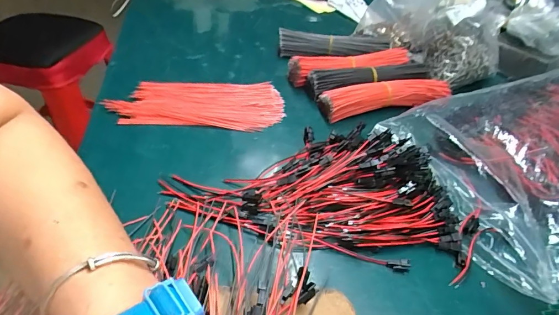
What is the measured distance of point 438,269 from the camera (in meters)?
0.323

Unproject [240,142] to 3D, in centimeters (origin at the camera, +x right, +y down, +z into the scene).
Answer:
(-4.5, -1.7, 43.4)

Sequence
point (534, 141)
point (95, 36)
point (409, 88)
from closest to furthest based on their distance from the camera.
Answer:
point (534, 141) → point (409, 88) → point (95, 36)

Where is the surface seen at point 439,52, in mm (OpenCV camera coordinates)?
(247, -162, 573)

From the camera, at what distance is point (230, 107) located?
1.552ft

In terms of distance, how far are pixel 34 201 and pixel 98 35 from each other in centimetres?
115.0

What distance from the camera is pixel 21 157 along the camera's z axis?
0.245m

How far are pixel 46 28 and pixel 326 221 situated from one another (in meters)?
1.306

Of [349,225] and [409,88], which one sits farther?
[409,88]

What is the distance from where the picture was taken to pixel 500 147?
41.5cm

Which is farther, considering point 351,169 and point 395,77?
point 395,77

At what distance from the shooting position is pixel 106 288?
19.4cm

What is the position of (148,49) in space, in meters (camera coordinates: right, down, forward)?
(-0.210, -0.173, 0.596)

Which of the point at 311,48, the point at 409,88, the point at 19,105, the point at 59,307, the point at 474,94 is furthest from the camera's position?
the point at 311,48

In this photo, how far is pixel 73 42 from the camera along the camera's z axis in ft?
4.029

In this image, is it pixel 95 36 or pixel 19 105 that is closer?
pixel 19 105

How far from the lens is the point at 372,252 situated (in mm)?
327

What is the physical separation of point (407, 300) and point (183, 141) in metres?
0.283

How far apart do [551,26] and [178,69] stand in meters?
0.560

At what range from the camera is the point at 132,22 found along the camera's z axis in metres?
0.668

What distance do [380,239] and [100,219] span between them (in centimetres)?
22.7

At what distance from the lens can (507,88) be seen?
0.479 m

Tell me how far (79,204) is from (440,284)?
0.931ft
